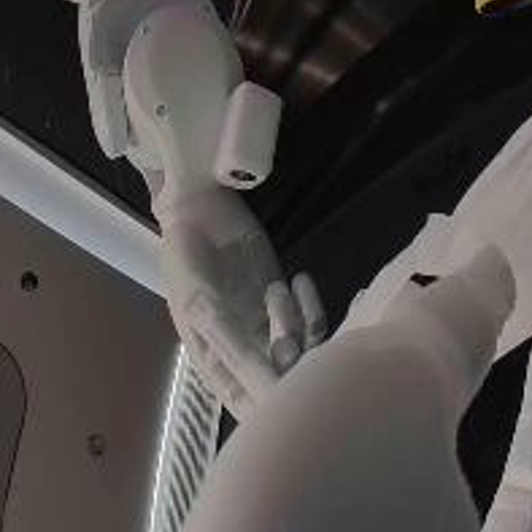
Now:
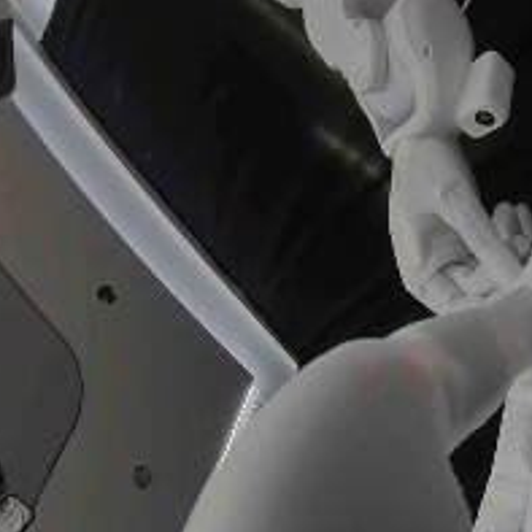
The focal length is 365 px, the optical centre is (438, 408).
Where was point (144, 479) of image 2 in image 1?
[98, 447]
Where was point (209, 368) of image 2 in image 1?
[142, 317]
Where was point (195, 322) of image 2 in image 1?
[121, 277]
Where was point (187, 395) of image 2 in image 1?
[125, 350]
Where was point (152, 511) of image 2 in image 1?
[111, 472]
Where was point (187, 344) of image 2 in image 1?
[117, 300]
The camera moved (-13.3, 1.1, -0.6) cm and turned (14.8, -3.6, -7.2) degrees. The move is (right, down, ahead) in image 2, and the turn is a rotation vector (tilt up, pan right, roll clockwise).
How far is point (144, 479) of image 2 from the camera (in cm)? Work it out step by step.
In image 1: (98, 447)
Lens distortion: too large to triangulate
Depth ≈ 85.9 cm
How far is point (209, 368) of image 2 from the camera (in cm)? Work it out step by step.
In image 1: (142, 317)
Lens distortion: too large to triangulate
Depth ≈ 107.3 cm
